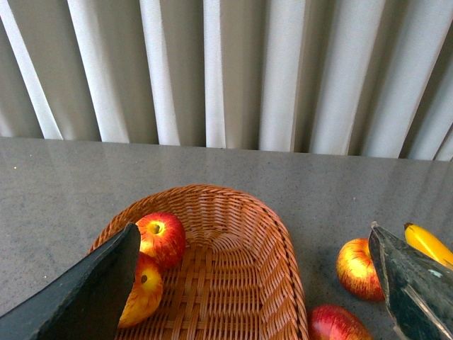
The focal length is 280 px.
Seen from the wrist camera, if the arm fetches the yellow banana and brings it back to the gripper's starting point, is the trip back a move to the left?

yes

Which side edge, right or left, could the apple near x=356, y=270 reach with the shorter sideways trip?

right

